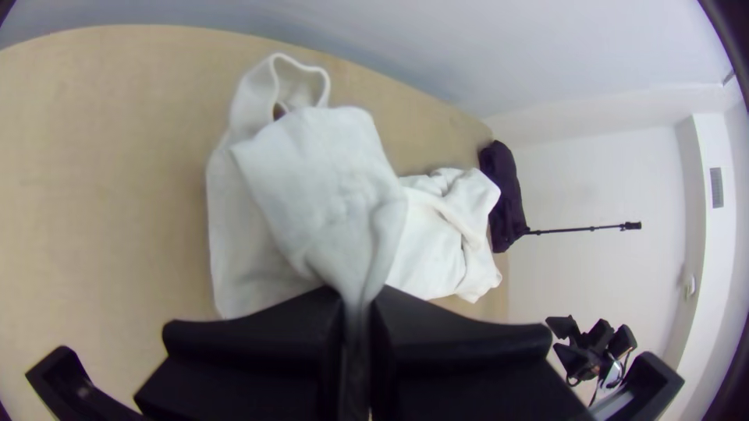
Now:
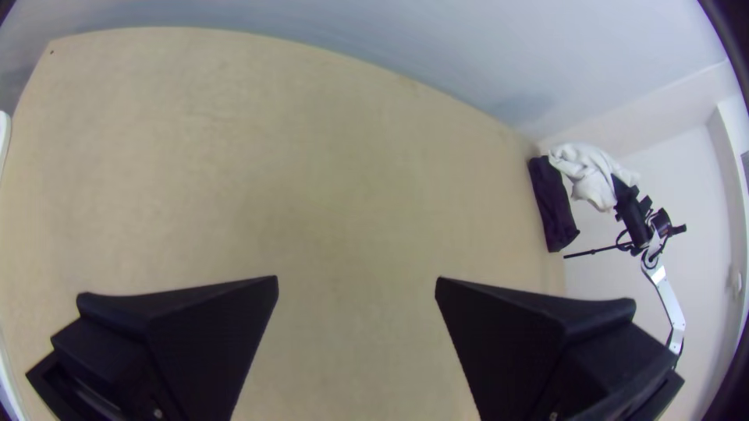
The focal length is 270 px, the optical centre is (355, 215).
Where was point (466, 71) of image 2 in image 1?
[416, 41]
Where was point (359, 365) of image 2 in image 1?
out of view
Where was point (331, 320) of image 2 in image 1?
hidden
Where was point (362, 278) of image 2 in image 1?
hidden
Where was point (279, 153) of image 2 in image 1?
[127, 222]
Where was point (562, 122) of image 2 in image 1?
[520, 101]
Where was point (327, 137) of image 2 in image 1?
[193, 179]
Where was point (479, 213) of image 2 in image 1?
hidden
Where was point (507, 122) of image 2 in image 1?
[458, 96]
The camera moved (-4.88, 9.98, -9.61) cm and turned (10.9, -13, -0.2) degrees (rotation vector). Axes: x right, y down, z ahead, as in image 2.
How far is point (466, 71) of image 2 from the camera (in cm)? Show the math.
In image 1: (416, 41)
Lens distortion: too large to triangulate
Estimated depth ≈ 56.0 cm
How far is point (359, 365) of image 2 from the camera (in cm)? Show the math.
In image 1: out of view, so can't triangulate
Estimated depth ≈ 25.7 cm
